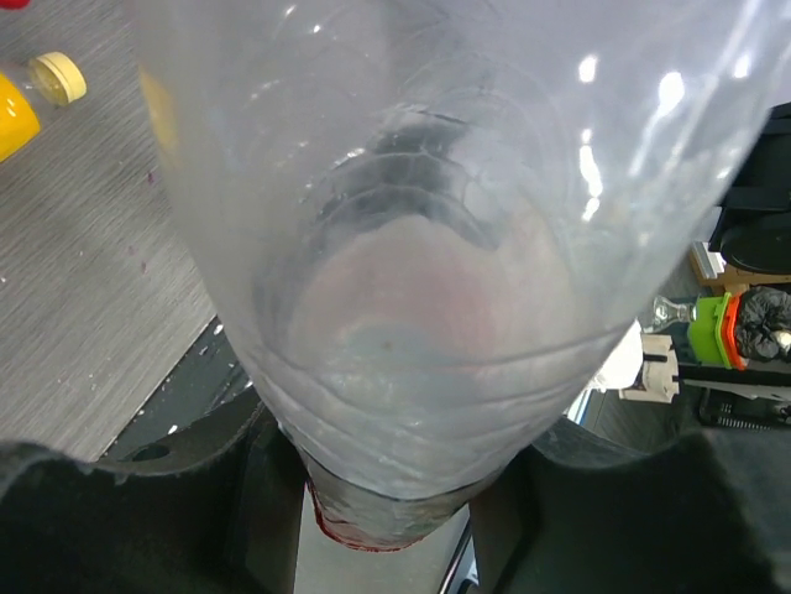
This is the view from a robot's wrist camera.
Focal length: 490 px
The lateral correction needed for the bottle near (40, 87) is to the left.
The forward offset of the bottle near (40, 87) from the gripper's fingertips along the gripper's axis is 24.6 centimetres.
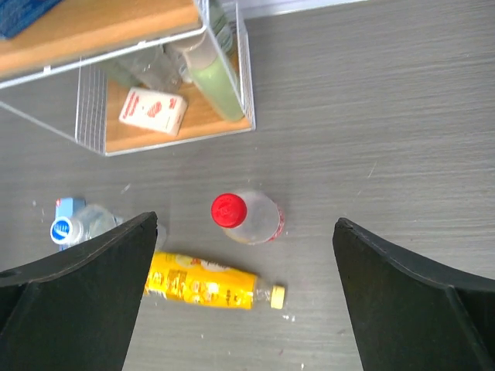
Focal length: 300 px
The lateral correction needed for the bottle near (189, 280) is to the left.
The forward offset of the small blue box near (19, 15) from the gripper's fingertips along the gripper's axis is 27.8 centimetres.
